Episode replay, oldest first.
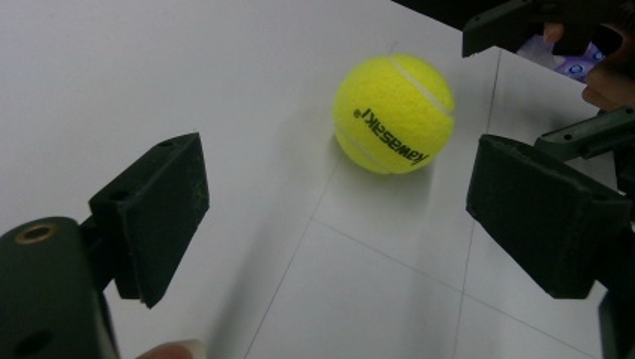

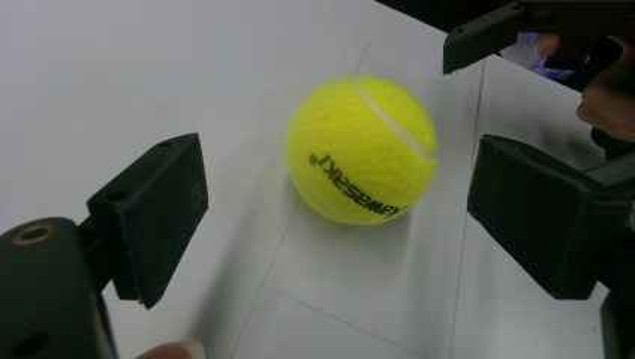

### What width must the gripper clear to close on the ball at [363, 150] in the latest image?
0.061 m

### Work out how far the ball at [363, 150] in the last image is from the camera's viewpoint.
0.118 m

